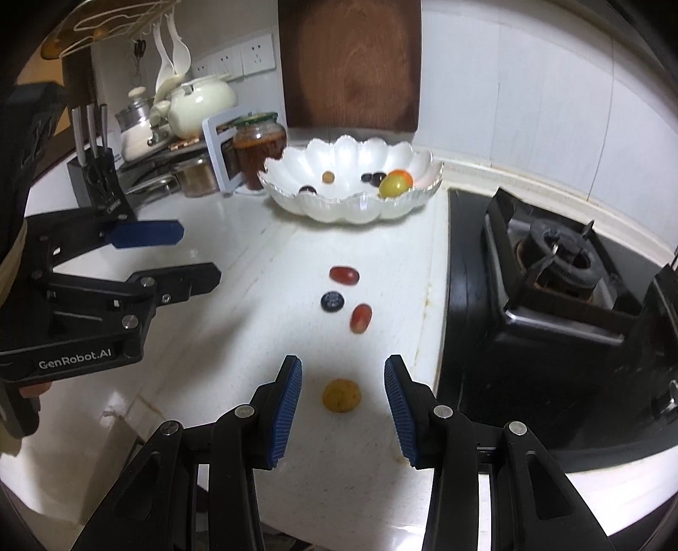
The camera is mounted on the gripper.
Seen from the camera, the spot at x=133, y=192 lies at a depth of 45.6 centimeters.
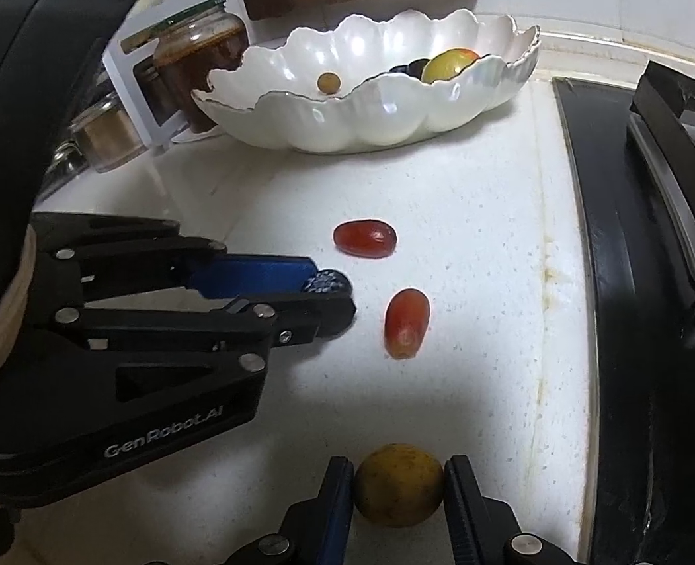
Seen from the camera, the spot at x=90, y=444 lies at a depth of 6.5 centimeters.
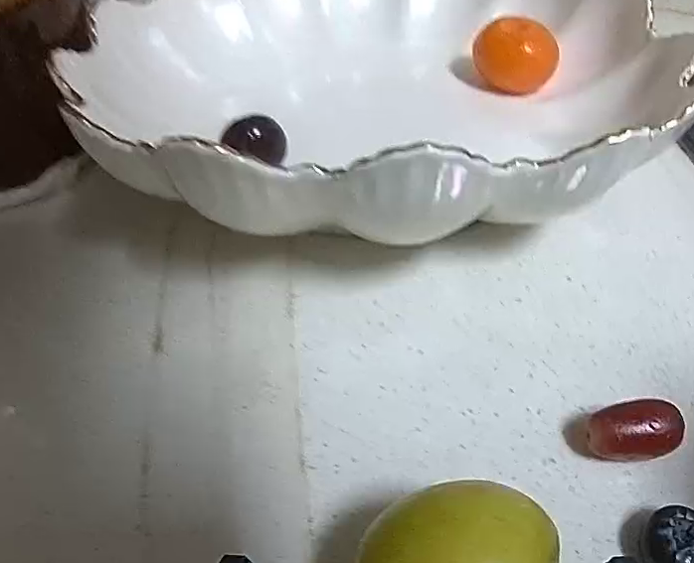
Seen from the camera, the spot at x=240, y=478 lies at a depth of 16.9 centimeters.
